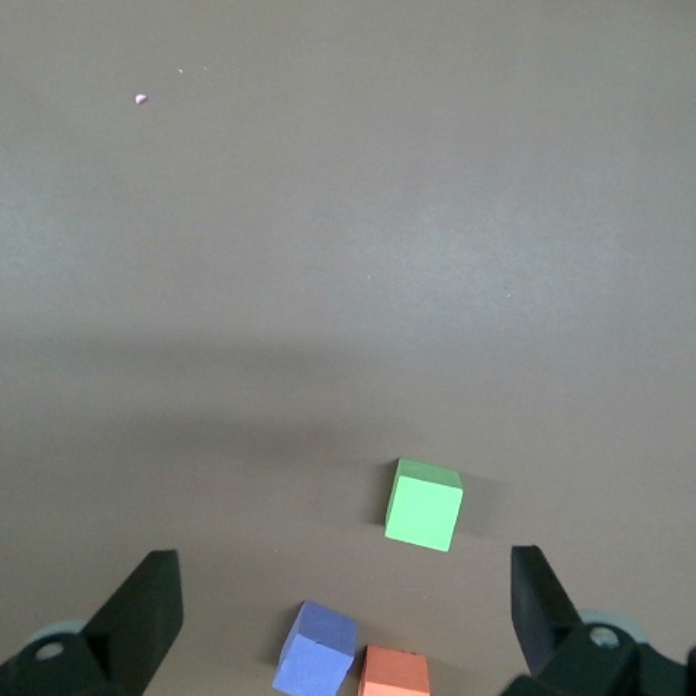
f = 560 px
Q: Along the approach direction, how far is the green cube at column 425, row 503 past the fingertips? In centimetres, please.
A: Around 33.0 cm forward.
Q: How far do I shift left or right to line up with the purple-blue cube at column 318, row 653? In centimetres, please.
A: About 4.7 cm left.
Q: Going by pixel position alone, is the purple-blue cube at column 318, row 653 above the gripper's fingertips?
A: No.
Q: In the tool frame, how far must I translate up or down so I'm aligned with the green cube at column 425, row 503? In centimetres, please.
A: It's 11.8 cm down in the gripper's frame.
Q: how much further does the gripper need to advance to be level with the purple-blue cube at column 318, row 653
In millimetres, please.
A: The purple-blue cube at column 318, row 653 is 323 mm ahead.
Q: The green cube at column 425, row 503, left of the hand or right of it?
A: I'm going with right.
